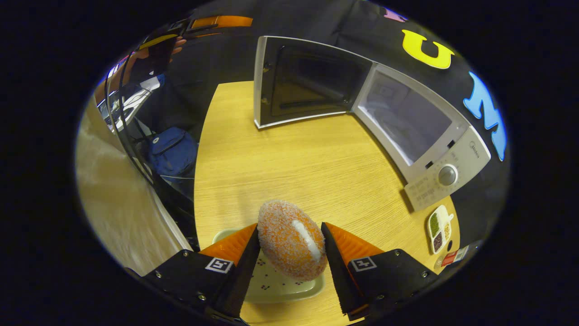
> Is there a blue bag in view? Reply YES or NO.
YES
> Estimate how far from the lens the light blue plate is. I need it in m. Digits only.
Not visible
